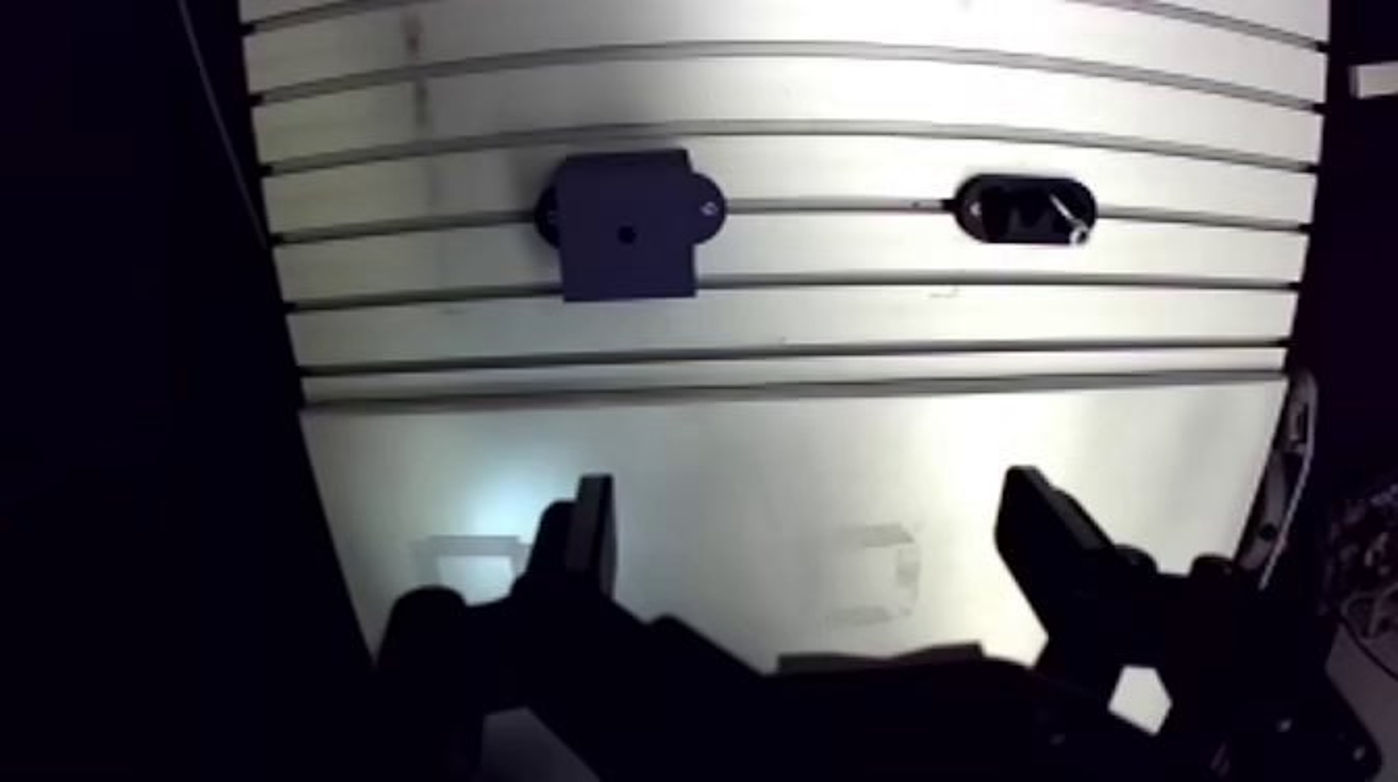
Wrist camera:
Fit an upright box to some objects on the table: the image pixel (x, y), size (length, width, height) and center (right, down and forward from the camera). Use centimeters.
- black oval plastic part: [991, 209], [10.3, 4.2, 3.5], [21.6, -11.8, 48.0] cm

